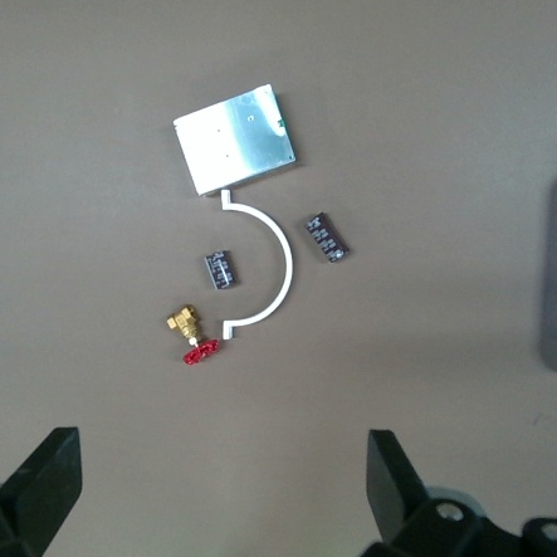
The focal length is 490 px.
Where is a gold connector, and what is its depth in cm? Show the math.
Position in the image: (184, 319)
Edge pixels: (178, 313), (199, 335)
Size in the image = √((199 - 178)² + (335 - 313)²) = 30 px
Real size ≈ 4.1 cm
Depth = focal length · real size / size in the image = 490 · 4.1 / 30 = 67.0 cm
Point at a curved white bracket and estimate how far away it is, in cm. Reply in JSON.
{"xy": [229, 204], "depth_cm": 63.0}
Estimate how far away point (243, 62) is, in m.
0.631
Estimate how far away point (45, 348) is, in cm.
69.8
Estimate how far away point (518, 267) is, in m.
0.628
